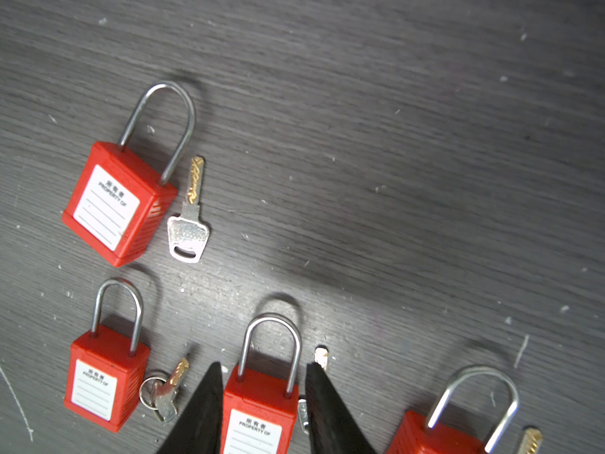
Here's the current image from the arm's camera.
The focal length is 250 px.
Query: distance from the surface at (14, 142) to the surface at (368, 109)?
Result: 198 mm
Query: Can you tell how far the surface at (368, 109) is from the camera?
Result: 118 mm
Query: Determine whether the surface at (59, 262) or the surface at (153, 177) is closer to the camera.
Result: the surface at (153, 177)
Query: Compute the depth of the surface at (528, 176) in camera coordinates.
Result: 120 mm
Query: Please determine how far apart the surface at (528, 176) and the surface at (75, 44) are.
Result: 222 mm
